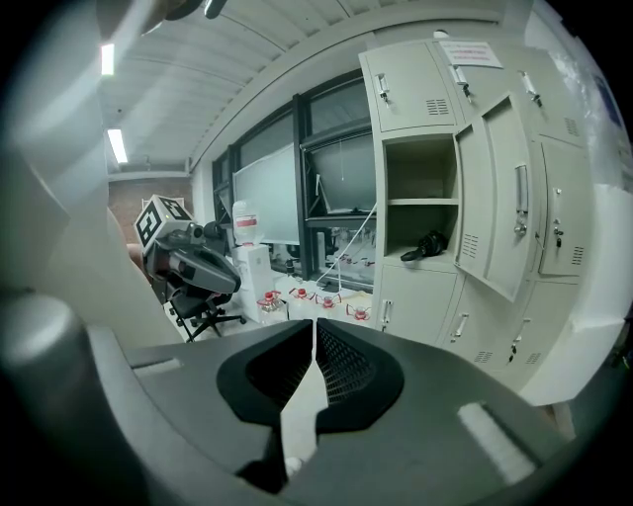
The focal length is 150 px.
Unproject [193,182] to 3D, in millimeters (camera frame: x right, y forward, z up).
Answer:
(-3263, 3084, 1757)

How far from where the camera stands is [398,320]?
1.732 ft

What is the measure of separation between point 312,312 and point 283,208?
4.282 feet

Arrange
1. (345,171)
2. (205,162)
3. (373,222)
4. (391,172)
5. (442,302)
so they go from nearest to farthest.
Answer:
(442,302) < (391,172) < (373,222) < (345,171) < (205,162)

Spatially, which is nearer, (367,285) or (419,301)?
(419,301)

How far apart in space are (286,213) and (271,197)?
37.0cm

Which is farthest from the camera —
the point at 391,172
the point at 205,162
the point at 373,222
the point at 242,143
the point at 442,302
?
the point at 205,162

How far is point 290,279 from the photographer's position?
1.782 metres

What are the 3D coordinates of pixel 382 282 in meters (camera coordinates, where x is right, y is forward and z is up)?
(0.251, 0.543, -0.128)

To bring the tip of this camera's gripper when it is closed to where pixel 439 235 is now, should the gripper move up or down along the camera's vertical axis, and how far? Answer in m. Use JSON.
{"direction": "up", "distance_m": 0.109}

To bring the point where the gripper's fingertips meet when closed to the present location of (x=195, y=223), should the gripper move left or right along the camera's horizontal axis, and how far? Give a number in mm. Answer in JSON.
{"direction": "left", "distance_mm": 203}

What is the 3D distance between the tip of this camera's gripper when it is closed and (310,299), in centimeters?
112.1

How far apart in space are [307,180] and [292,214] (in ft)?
1.498

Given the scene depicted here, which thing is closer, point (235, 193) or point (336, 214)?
point (336, 214)

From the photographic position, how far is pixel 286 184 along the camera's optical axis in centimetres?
173.7

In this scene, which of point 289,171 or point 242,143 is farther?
point 242,143

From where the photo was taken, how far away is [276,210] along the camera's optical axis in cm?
192.2

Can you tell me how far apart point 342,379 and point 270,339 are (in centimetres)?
5.1

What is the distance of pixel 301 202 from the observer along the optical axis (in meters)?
1.526

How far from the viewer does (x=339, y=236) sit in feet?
5.309

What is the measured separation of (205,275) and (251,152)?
8.755ft

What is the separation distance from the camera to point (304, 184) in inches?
59.49

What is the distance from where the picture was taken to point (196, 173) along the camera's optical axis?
9.421 feet

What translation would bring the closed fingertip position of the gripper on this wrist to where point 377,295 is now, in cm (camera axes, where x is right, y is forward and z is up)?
(24.9, 45.9, -13.7)

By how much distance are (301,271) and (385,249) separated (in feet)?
4.374

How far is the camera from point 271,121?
1.666 m

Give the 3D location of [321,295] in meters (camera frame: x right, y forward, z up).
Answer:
(0.037, 1.150, -0.373)
